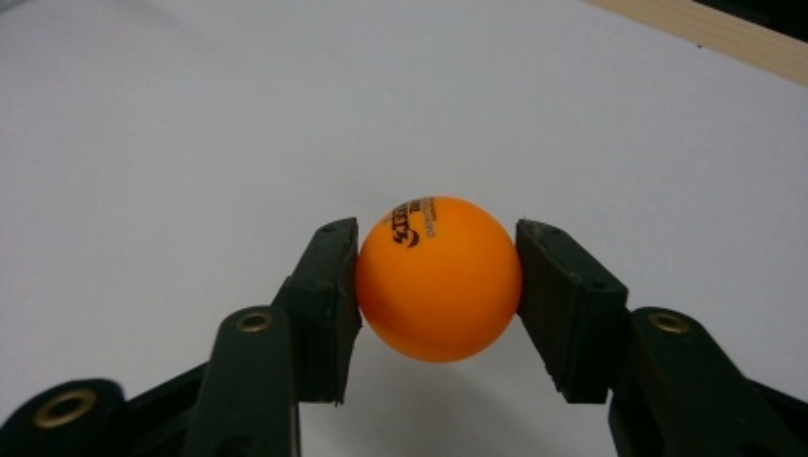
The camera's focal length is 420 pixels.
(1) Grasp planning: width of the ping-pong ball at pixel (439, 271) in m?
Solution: 0.034 metres.
